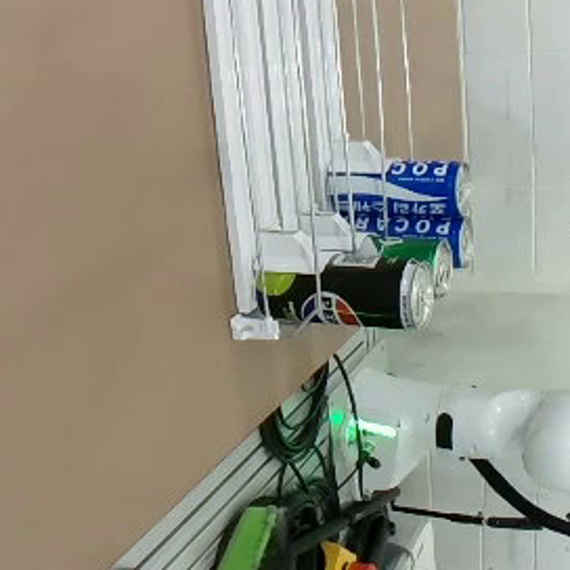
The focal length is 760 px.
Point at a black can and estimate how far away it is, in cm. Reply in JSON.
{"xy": [376, 292], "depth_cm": 56.2}
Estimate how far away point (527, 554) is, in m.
2.37
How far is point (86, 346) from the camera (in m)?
0.44
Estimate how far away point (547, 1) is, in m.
1.94
